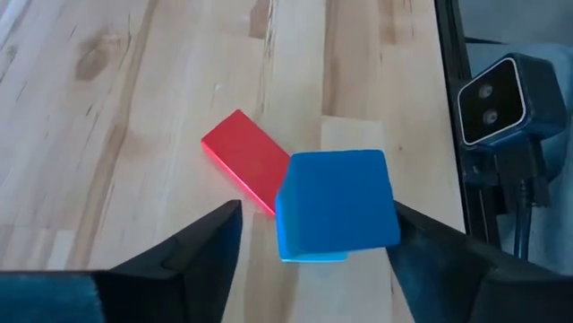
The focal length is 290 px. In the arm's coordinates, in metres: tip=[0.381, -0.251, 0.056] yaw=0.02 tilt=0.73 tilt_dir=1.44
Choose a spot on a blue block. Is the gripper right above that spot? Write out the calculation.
Blue block: at (337, 218)
Spot straight below the gripper: (315, 214)
Gap right in the image ≈ 0.001 m
Gap up in the image ≈ -0.006 m
Image right, in the arm's axes = (cos(yaw), sin(yaw)) = (cos(0.02), sin(0.02)) = (1.000, 0.020)
Image up, in the arm's axes = (-sin(yaw), cos(yaw)) = (-0.020, 1.000)
Move = gap right × image right + gap up × image up = 0.001 × (1.000, 0.020) + (-0.006) × (-0.020, 1.000) = (0.001, -0.006) m
New position = tip + move = (0.381, -0.251) + (0.001, -0.006) = (0.382, -0.257) m
Distance to move = √(0.001² + (-0.006)²) = 0.006 m
Lined up (within 0.02 m)? 0.006 < 0.02, so yes
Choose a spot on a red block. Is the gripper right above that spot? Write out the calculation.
Red block: at (237, 144)
Spot straight below the gripper: (315, 214)
Gap right in the image ≈ -0.034 m
Gap up in the image ≈ 0.051 m
Image right, in the arm's axes = (cos(yaw), sin(yaw)) = (cos(0.02), sin(0.02)) = (1.000, 0.020)
Image up, in the arm's axes = (-sin(yaw), cos(yaw)) = (-0.020, 1.000)
Move = gap right × image right + gap up × image up = -0.034 × (1.000, 0.020) + 0.051 × (-0.020, 1.000) = (-0.035, 0.050) m
New position = tip + move = (0.381, -0.251) + (-0.035, 0.050) = (0.346, -0.201) m
Distance to move = √((-0.035)² + 0.050²) = 0.061 m
Lined up (within 0.02 m)? 0.061 ≥ 0.02, so no
